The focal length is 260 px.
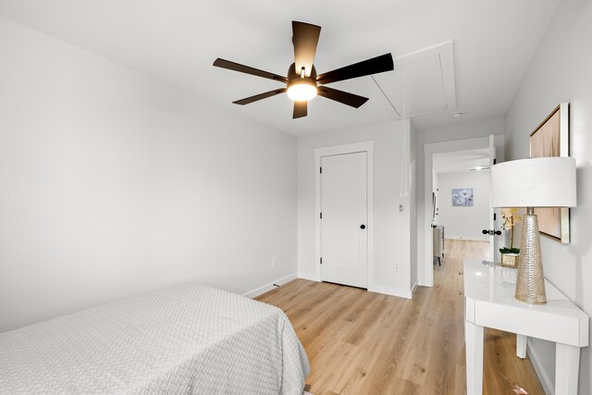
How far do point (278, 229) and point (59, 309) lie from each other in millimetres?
2583

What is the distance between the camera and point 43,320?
5.85 ft

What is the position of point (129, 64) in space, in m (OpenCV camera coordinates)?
(-1.39, -1.11, 2.20)

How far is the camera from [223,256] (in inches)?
122

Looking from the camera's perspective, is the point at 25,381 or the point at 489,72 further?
the point at 489,72

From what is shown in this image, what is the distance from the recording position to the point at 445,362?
6.98ft

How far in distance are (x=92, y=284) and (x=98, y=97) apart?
1448 millimetres

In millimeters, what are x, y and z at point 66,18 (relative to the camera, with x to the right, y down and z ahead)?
(-1457, -1137, 1668)

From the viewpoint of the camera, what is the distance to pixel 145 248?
2.35 metres

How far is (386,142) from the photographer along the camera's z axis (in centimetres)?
368

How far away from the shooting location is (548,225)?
5.61 feet

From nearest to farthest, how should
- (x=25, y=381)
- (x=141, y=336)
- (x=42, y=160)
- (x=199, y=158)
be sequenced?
1. (x=25, y=381)
2. (x=141, y=336)
3. (x=42, y=160)
4. (x=199, y=158)

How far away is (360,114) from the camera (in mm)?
3385

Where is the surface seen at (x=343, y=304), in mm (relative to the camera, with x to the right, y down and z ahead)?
(599, 1348, 3307)

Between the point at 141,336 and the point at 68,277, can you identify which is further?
the point at 68,277

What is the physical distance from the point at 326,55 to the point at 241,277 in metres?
2.62

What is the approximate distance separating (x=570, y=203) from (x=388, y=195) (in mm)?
2448

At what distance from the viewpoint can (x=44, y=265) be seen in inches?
70.5

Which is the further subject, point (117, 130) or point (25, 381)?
point (117, 130)

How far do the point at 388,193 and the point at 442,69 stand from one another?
1771 millimetres

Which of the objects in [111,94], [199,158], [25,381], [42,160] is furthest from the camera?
[199,158]

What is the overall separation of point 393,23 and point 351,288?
3335 mm

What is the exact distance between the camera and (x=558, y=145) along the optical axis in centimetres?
153
